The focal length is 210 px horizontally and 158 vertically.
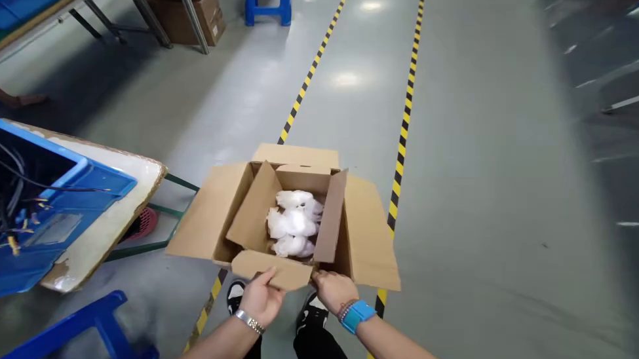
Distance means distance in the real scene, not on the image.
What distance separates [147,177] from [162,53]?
1.706 metres

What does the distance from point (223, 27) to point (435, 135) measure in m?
1.899

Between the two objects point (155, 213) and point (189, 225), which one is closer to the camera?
point (189, 225)

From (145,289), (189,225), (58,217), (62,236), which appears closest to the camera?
(58,217)

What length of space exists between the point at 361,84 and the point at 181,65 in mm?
1353

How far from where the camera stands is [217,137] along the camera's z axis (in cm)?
113.2

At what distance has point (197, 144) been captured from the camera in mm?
1095

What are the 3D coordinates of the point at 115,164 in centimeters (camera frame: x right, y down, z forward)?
(-54.2, -4.6, 43.6)

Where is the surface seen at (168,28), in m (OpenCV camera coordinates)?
(-1.127, -1.535, 1.186)

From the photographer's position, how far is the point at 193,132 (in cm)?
112.4

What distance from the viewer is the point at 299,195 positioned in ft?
2.354

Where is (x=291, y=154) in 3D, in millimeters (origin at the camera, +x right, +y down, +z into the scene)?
(-105, -123, 760)

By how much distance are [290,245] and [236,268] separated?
207mm

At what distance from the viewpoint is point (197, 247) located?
54.9 centimetres

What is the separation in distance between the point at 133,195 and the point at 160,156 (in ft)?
2.598

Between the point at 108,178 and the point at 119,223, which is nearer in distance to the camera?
the point at 108,178

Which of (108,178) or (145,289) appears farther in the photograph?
(145,289)

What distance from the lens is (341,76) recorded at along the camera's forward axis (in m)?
1.432

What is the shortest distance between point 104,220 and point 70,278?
0.156m

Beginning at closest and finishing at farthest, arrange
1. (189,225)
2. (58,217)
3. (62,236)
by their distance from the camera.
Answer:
(58,217) → (62,236) → (189,225)

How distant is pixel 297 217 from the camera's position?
2.102 ft

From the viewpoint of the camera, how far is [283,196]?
695 mm

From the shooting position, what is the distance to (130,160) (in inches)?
17.52
